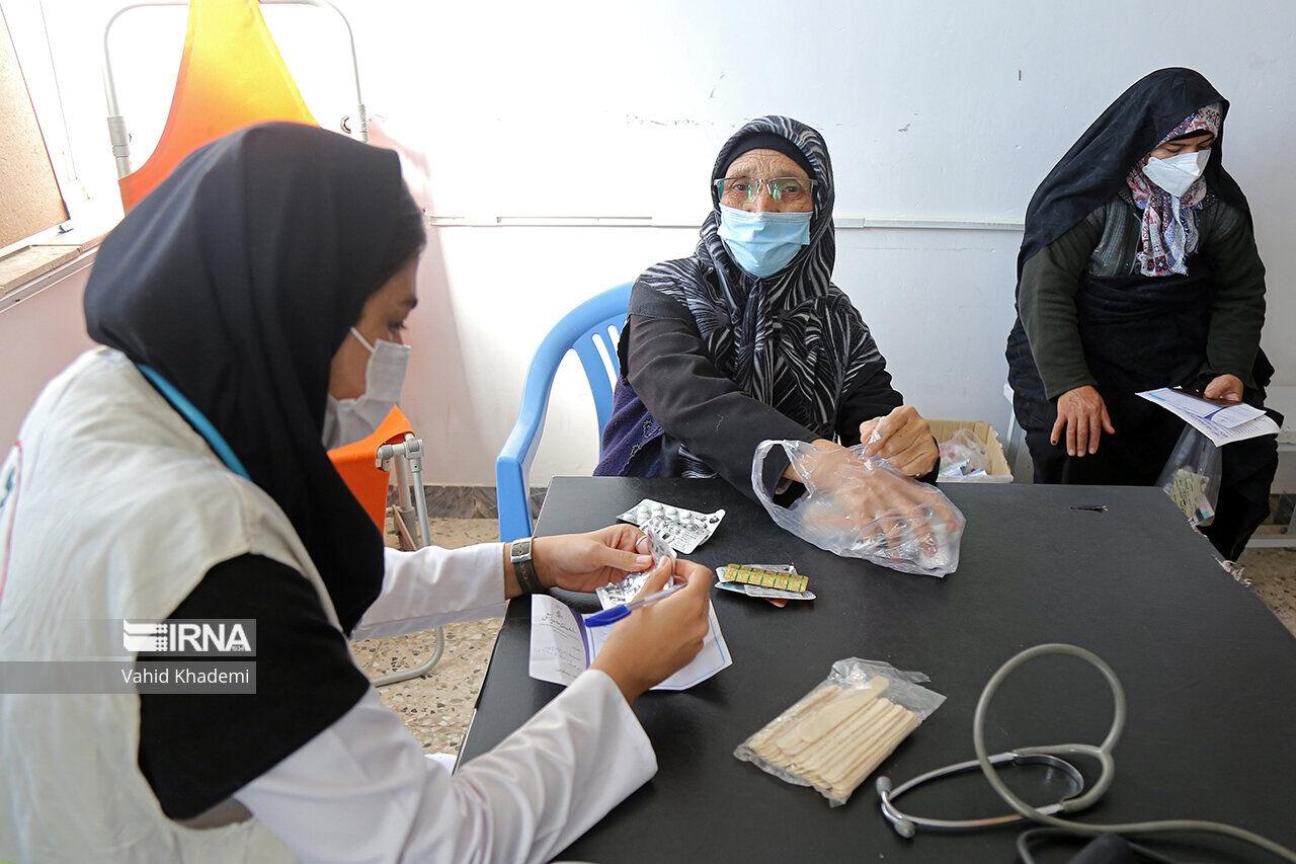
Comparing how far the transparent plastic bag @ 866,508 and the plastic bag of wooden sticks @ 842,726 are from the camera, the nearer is the plastic bag of wooden sticks.
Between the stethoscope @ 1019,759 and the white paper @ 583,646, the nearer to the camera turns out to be the stethoscope.
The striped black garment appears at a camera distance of 1.94m.
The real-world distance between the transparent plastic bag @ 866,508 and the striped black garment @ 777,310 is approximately 0.53m.
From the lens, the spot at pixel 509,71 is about 2.58m away.
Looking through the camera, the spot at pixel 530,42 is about 2.55m away.
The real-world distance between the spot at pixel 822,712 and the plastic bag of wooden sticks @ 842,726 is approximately 0.03m.
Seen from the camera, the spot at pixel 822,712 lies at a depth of 1.17m.
